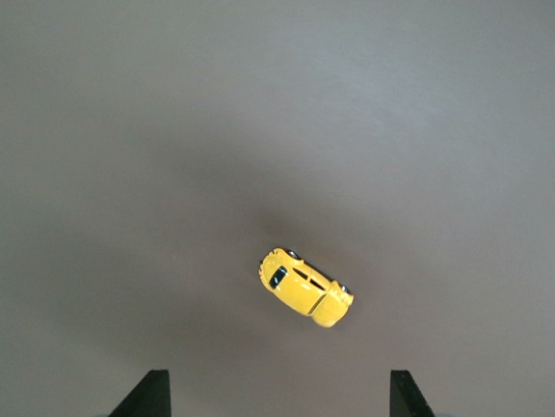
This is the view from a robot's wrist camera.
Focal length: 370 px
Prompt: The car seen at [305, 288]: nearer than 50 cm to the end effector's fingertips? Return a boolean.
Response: True

